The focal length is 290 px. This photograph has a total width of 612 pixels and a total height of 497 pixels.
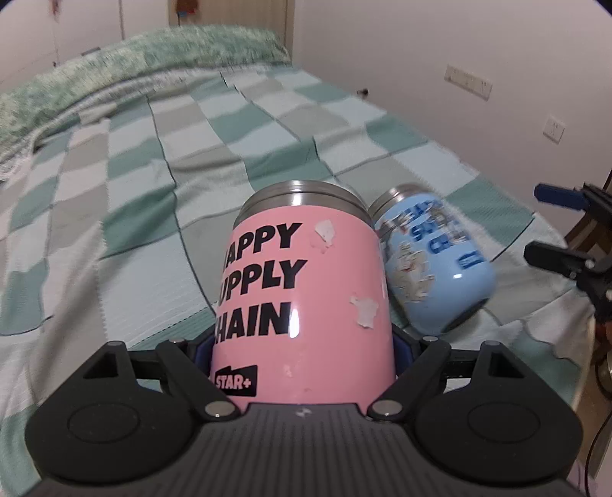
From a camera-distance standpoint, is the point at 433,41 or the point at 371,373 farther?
the point at 433,41

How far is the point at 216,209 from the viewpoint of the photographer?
0.305 m

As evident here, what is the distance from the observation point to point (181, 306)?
22.5cm

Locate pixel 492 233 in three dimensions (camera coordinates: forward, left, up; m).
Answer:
(0.293, -0.225, 0.027)

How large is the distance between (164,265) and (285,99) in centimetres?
40.7

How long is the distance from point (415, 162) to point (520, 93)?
105.1 cm

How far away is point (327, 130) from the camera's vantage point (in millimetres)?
406

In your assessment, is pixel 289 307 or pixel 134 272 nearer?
pixel 289 307

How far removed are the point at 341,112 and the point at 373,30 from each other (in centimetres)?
134.7

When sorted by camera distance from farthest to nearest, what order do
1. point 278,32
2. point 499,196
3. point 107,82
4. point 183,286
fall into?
point 278,32, point 107,82, point 499,196, point 183,286

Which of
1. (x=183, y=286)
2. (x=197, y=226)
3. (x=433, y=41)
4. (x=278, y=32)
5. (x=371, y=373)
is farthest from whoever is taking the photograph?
(x=278, y=32)

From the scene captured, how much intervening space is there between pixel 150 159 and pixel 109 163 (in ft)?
0.284

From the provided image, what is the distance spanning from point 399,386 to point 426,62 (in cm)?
157.7

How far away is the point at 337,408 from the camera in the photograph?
61 mm

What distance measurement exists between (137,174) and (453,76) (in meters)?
1.395

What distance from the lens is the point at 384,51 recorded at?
4.189 feet

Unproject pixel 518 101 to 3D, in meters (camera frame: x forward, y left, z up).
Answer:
(0.848, -0.920, 0.669)

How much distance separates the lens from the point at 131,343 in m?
0.197

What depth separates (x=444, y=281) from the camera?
0.179 meters

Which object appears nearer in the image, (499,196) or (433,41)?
(499,196)

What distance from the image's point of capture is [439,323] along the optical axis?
7.40 inches

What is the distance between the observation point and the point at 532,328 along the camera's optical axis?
0.209 metres

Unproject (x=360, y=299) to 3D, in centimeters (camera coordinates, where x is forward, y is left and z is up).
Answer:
(10.0, -1.9, -1.6)
